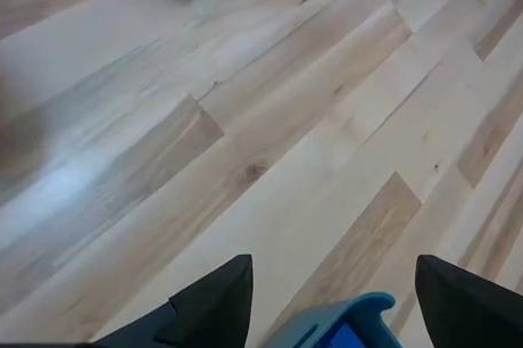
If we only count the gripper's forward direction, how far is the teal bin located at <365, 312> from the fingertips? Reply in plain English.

The fingertips would come level with the teal bin located at <365, 312> after a forward move of 12.0 cm.

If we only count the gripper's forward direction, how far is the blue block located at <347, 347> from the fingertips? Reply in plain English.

The fingertips would come level with the blue block located at <347, 347> after a forward move of 12.2 cm.

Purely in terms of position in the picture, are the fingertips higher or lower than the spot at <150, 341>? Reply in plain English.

The fingertips are higher in the picture.

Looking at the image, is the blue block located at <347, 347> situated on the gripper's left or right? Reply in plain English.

Relative to the gripper, the blue block located at <347, 347> is on the right.

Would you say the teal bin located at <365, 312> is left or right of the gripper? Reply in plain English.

To bring the tool in line with the teal bin located at <365, 312>, nudge it right.

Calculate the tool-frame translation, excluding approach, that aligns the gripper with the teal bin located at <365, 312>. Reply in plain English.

The sideways and vertical offset from the gripper's axis to the teal bin located at <365, 312> is 3.7 cm to the right and 10.0 cm down.

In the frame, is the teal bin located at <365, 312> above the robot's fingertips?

No.

